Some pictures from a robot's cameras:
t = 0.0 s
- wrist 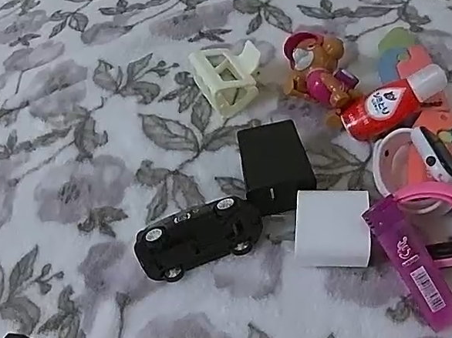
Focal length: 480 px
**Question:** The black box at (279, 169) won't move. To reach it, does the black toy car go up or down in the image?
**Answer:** Up

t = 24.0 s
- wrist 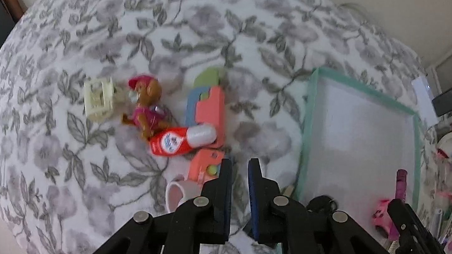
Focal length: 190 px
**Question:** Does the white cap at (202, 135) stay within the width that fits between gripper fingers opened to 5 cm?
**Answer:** Yep

